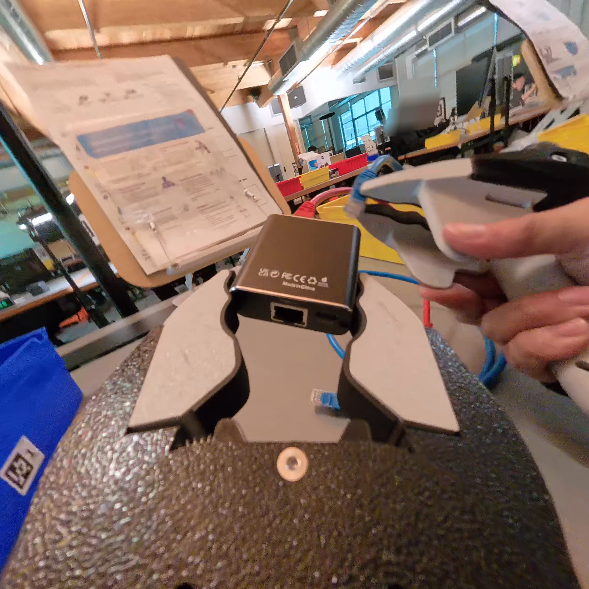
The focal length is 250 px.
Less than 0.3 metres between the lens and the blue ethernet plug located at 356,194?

Yes

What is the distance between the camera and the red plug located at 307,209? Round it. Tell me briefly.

The depth of the red plug located at 307,209 is 0.18 metres.

